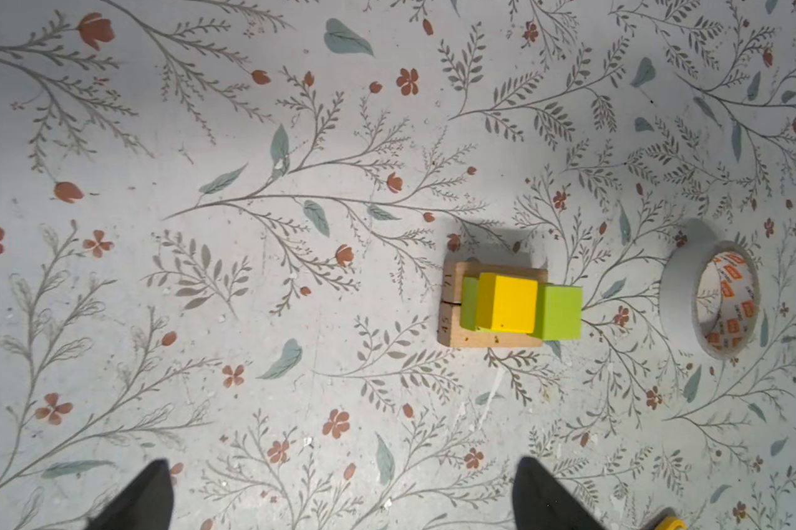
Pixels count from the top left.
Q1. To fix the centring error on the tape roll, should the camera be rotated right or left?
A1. Right.

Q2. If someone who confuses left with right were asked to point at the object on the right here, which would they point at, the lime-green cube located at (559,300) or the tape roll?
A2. The lime-green cube.

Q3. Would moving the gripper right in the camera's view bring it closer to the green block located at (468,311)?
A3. Yes.

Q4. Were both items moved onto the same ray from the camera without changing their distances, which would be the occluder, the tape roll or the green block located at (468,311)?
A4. The green block.

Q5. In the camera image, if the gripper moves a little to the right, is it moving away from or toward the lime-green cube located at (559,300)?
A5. Toward.

